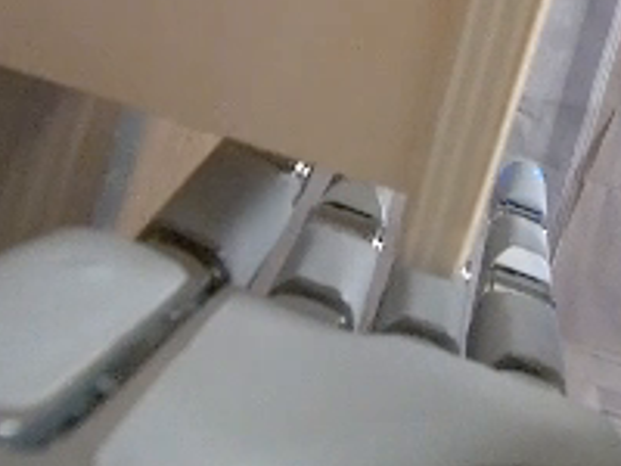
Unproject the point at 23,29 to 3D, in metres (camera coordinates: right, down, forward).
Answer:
(-0.036, -0.025, 0.098)

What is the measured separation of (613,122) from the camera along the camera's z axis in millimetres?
448

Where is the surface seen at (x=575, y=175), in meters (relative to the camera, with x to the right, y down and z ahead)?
(0.186, -0.037, 0.455)

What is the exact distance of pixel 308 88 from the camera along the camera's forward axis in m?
0.089

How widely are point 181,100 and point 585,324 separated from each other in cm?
42.2

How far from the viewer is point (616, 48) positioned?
0.447 metres

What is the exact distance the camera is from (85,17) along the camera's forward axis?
0.094m

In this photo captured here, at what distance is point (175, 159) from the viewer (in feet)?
0.980

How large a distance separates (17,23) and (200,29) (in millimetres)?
25

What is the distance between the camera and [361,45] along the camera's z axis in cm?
8.4

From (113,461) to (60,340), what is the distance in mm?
14

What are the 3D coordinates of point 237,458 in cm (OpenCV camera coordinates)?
(-0.6, 1.8, 6.6)

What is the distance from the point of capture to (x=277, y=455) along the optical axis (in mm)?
67

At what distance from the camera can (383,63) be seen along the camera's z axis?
0.084 meters

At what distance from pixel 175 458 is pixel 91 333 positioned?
1.6cm

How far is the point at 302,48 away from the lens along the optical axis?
0.087 meters
